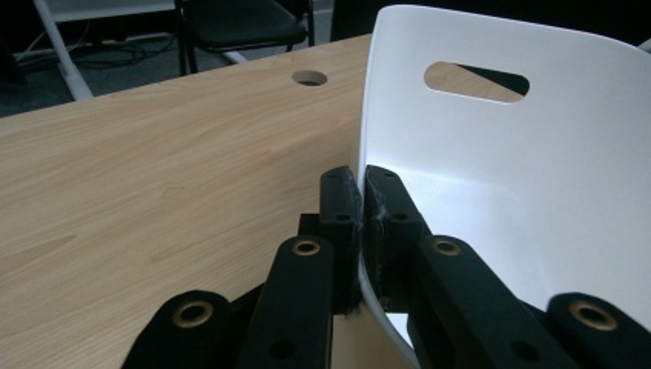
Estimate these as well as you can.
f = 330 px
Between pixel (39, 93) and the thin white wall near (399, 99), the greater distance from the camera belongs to pixel (39, 93).
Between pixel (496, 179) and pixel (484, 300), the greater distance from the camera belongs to pixel (496, 179).
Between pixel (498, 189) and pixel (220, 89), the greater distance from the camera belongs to pixel (220, 89).
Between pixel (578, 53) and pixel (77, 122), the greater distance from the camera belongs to pixel (77, 122).
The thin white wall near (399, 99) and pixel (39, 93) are one hundred seventy-three centimetres apart.
